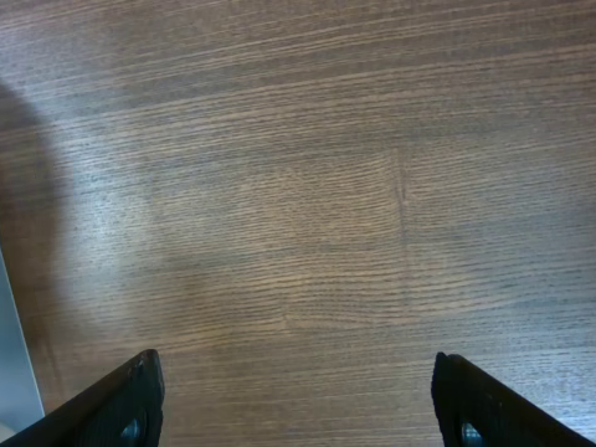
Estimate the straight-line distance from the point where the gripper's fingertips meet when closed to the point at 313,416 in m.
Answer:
0.180

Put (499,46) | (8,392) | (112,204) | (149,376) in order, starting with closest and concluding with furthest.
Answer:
(149,376), (499,46), (112,204), (8,392)

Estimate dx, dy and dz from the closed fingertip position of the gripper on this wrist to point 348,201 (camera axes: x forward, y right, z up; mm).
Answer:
(139, 27, 47)

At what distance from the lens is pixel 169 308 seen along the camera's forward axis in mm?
252

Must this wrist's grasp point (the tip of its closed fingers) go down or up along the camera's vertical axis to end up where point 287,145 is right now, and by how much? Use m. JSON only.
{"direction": "up", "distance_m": 0.079}

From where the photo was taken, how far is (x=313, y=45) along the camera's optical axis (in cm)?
22.5

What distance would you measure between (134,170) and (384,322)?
0.574 feet

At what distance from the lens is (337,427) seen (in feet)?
0.826

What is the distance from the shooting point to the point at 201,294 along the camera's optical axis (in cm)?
24.9

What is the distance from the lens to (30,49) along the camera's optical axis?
0.240m

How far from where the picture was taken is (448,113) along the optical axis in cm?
22.3

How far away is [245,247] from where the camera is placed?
24.3 cm

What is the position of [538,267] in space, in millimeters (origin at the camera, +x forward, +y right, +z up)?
(229, 139, -26)

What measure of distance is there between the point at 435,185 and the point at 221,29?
5.93 inches

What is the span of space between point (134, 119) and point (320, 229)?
0.127m

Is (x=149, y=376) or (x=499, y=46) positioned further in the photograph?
(x=499, y=46)

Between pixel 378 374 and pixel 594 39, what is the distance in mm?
225

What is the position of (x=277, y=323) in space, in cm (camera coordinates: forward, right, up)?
(24.7, -1.2, -6.1)

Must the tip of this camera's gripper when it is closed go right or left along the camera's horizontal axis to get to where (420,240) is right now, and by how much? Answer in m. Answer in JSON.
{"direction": "right", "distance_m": 0.069}

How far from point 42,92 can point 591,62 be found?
0.314 metres

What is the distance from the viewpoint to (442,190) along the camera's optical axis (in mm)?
228

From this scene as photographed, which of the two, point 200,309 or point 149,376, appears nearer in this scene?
point 149,376

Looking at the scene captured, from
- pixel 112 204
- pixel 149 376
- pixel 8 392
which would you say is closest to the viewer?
pixel 149 376

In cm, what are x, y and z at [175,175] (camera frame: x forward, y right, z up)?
(24.1, -7.2, 2.8)

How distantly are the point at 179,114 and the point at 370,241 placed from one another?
5.28 inches

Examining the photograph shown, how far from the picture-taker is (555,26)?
0.213 metres
